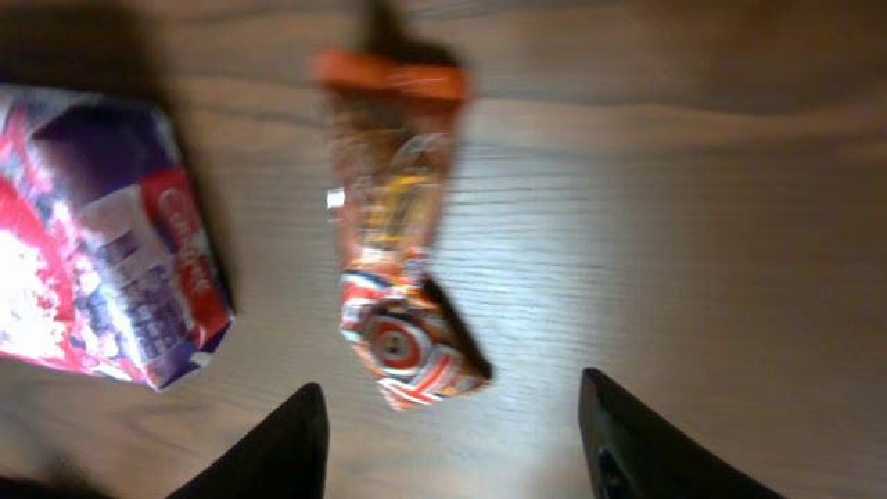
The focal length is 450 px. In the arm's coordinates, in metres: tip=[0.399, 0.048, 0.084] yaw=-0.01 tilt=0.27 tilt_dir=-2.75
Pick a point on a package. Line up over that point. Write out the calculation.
Package: at (115, 311)
Where the gripper would land: (501, 217)
Error right in the image ~ -0.143 m
Error up in the image ~ -0.034 m
Image right, in the arm's axes = (cos(yaw), sin(yaw)) = (cos(-0.01), sin(-0.01)) = (1.000, -0.010)
Image up, in the arm's axes = (-sin(yaw), cos(yaw)) = (0.010, 1.000)
Move = error right * image right + error up * image up = -0.143 * (1.000, -0.010) + (-0.034) * (0.010, 1.000) = (-0.143, -0.033) m
New position = tip + move = (0.399, 0.048) + (-0.143, -0.033) = (0.256, 0.015) m
Distance to move = sqrt((-0.143)**2 + (-0.033)**2) = 0.147 m
Lined up already (within 0.02 m)? 0.147 >= 0.02, so no
